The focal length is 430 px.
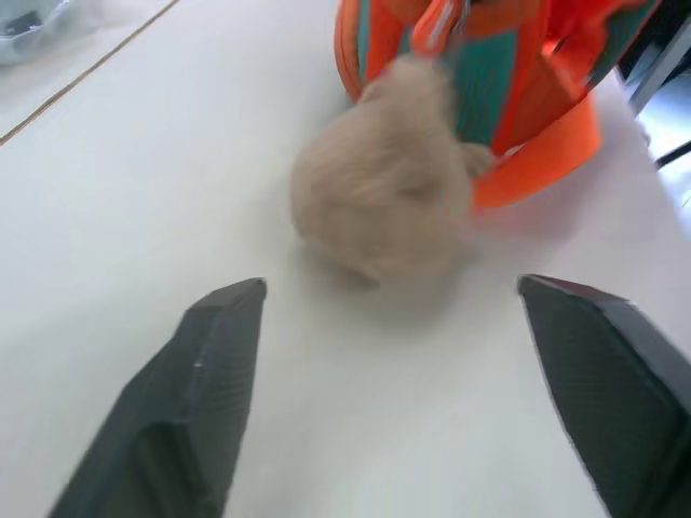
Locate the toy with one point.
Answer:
(378, 194)

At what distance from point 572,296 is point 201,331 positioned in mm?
68

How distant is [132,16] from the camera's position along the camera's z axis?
1.081 feet

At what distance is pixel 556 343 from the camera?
85 millimetres

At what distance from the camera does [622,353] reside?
0.214 feet

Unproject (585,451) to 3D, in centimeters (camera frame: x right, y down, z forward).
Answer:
(4.3, 3.4, 7.5)

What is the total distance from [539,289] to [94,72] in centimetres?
31.6

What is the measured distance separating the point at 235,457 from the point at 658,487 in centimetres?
6.7

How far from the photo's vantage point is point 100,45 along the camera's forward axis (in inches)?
11.92

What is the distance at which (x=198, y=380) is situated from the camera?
0.06 m

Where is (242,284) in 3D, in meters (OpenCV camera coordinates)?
(-0.024, 0.005, 0.098)

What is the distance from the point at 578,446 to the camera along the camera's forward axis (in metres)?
0.08

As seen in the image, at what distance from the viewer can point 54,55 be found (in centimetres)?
28.9

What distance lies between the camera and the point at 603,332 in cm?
7.0
